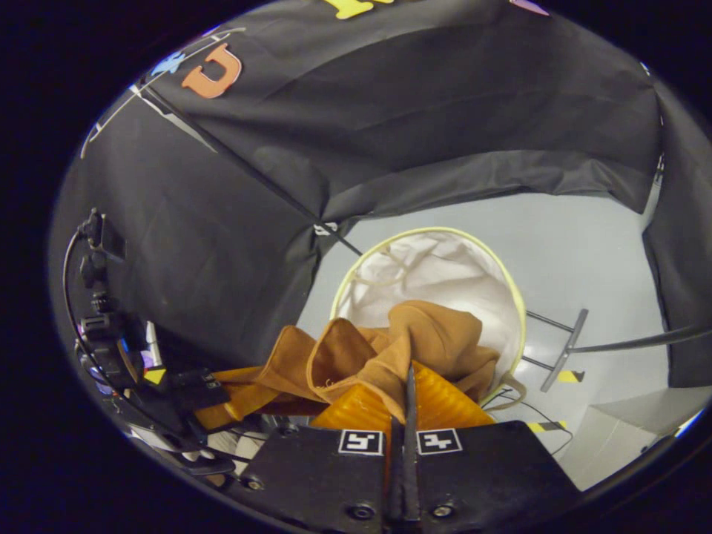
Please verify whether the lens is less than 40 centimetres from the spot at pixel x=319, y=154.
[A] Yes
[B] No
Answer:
B
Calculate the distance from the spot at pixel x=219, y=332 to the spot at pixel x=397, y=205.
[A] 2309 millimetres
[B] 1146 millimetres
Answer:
B
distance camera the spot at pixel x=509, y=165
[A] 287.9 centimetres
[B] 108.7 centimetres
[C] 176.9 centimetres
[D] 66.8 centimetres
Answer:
D
